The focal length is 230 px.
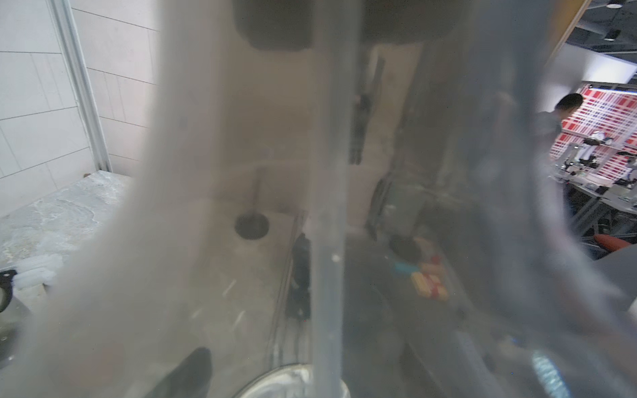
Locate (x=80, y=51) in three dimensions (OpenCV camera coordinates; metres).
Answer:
(-0.656, -0.381, 0.609)

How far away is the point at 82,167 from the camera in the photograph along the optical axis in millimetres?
689

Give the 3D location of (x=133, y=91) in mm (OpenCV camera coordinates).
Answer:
(-549, -296, 655)

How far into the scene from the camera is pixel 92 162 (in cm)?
71.9

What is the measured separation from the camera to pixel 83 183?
0.642 meters

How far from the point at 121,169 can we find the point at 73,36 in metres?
0.351

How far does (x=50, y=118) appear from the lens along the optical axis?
0.583 metres

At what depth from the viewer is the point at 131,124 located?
69.8cm

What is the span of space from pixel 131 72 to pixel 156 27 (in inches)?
5.76

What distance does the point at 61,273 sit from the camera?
421 mm

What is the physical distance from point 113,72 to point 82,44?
85mm

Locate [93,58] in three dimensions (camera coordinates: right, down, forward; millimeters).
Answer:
(-627, -366, 617)

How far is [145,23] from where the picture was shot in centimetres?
58.1

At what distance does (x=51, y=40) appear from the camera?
0.557 meters

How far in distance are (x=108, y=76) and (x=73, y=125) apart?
0.172 metres

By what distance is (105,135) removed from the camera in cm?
71.7

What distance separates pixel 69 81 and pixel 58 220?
0.373m

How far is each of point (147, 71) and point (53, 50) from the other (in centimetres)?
20.9
